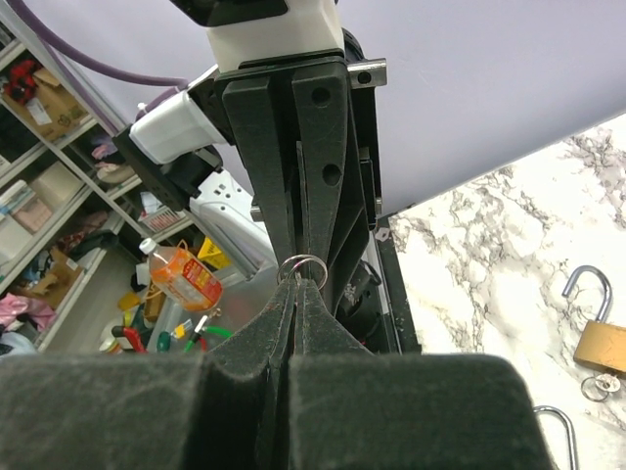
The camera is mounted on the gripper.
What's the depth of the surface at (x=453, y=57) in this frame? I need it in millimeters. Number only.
627
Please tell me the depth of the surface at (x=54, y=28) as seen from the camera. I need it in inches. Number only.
23.0
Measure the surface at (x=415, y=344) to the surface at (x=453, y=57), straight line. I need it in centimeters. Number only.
46.3
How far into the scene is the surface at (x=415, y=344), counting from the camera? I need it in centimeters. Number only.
53.9
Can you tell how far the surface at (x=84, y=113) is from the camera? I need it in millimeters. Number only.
2051
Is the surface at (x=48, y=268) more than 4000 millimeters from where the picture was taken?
no
